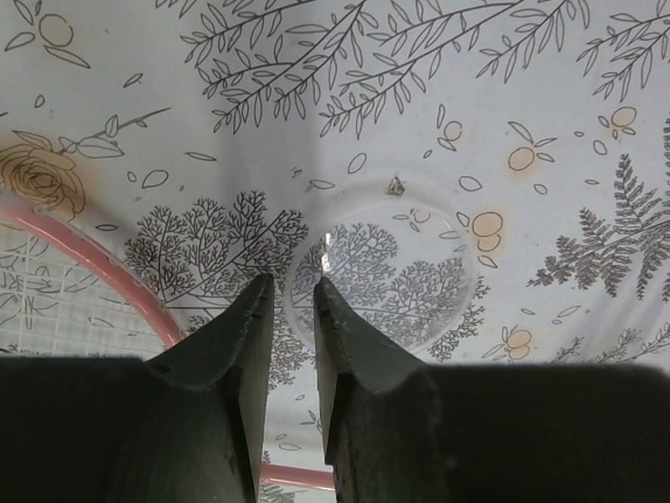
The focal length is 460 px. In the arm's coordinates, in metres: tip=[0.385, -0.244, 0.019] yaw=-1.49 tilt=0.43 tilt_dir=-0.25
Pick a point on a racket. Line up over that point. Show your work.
Racket: pixel (18, 284)
Going straight down, the gripper lands at: (290, 277)
Gap right in the image ≈ -0.087 m
Gap up in the image ≈ 0.003 m
Image right, in the arm's axes = (cos(yaw), sin(yaw)) = (cos(-1.49), sin(-1.49)) = (0.081, -0.997)
Image up, in the arm's axes = (-sin(yaw), cos(yaw)) = (0.997, 0.081)
Move = gap right × image right + gap up × image up = -0.087 × (0.081, -0.997) + 0.003 × (0.997, 0.081) = (-0.004, 0.087) m
Goal = tip + move = (0.385, -0.244) + (-0.004, 0.087) = (0.381, -0.157) m
Length of the move = √((-0.004)² + 0.087²) = 0.087 m
Lined up before the move (within 0.02 m)? 0.087 ≥ 0.02, so no
